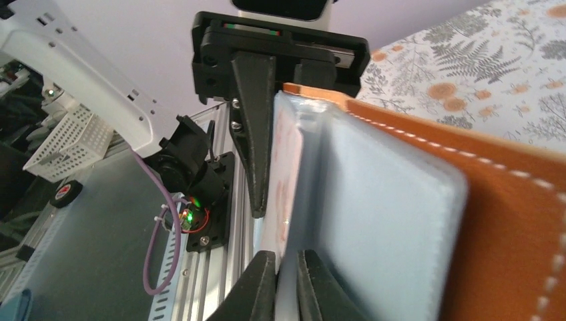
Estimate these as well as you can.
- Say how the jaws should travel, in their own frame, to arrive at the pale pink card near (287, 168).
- 0.1 in left, 1.0 in up and 0.7 in forward
